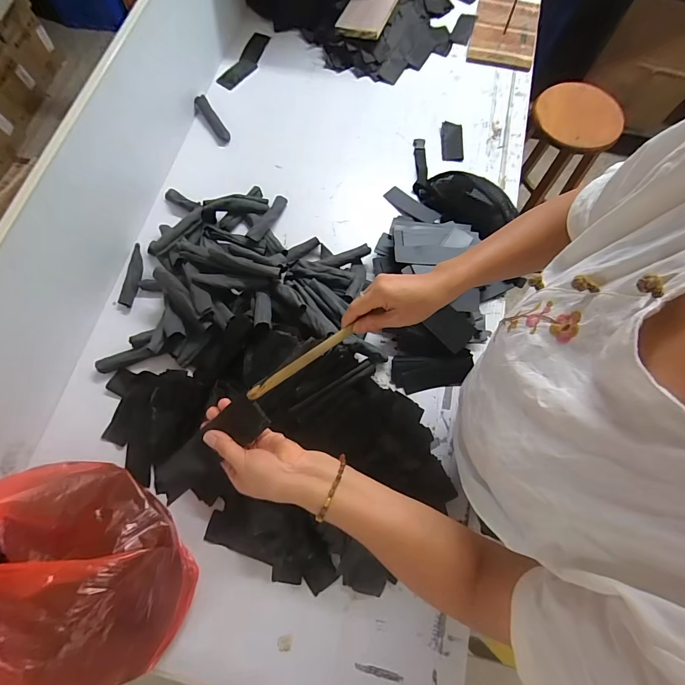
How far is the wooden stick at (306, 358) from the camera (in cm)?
44.0
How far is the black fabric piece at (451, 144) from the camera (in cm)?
92.7
